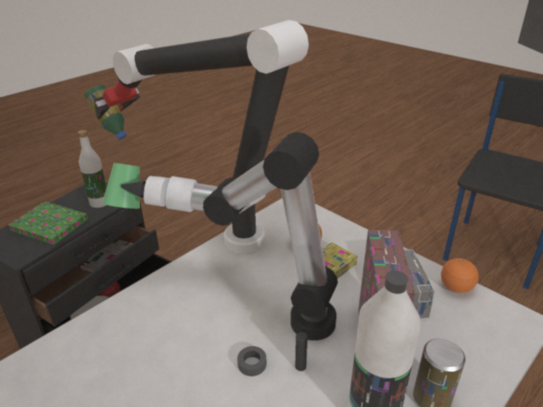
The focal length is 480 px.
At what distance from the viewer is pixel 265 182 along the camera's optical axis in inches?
33.28

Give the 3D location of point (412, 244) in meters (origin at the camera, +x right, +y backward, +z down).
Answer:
(0.749, -2.572, 0.218)

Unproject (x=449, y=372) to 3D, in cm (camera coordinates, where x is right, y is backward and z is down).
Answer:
(28.1, -76.3, 26.7)

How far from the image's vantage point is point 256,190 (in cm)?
87.9

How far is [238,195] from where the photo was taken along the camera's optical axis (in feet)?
3.010

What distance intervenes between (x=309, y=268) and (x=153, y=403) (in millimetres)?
363

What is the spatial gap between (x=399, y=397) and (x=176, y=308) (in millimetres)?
505

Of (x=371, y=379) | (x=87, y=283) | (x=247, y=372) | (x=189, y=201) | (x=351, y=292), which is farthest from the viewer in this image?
(x=87, y=283)

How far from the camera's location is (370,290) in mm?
866

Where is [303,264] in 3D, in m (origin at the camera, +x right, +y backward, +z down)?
(0.058, -0.888, 0.112)

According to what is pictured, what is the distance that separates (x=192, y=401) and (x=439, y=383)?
0.422 metres

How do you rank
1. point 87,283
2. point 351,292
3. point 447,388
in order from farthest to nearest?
point 87,283 → point 351,292 → point 447,388

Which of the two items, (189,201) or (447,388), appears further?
(189,201)

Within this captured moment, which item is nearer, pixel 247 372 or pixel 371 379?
pixel 371 379

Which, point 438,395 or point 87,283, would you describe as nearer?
point 438,395

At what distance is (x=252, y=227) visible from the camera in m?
1.181

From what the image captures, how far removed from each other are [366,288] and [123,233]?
48.85 inches

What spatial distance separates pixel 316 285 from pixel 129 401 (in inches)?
15.49

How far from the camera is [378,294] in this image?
68.5 cm

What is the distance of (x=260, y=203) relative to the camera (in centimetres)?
291.8

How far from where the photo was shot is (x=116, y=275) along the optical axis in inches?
70.43

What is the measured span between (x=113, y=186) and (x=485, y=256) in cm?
208.5

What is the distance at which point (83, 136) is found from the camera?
171.9 centimetres
